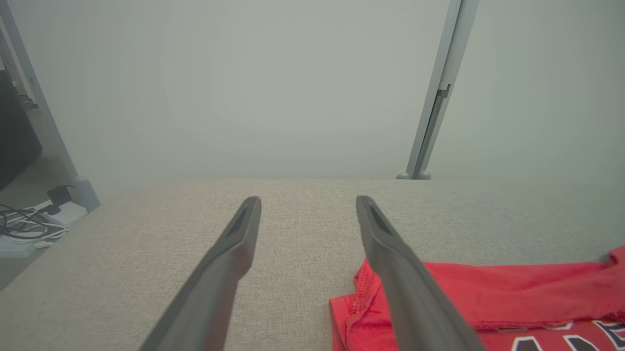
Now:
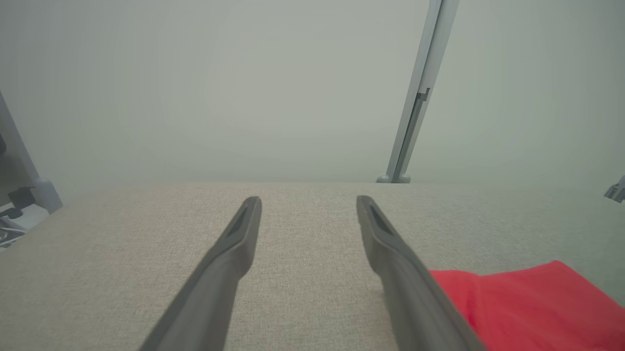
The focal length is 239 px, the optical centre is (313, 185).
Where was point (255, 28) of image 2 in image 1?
[278, 31]
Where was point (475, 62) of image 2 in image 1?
[497, 57]
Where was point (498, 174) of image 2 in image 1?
[522, 171]
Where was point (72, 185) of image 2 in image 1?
[109, 183]
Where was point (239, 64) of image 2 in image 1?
[262, 66]
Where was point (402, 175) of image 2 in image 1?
[423, 172]
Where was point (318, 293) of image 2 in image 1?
[347, 279]
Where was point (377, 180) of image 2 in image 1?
[397, 177]
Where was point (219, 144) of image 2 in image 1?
[243, 143]
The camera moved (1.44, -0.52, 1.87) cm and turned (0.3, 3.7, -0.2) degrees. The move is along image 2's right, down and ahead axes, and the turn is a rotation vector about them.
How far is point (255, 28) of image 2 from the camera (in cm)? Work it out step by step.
Match in image 1: (278, 31)
Lens distortion: small
Without the rotation = (278, 31) rotated by (-0.3, -3.7, 0.2) degrees = (263, 31)
Shift in x = 263 - 255 = 8 px, too small to triangulate
Estimated depth: about 51.1 cm
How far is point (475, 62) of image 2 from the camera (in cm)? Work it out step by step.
Match in image 1: (497, 57)
Lens distortion: too large to triangulate
Estimated depth: about 62.2 cm
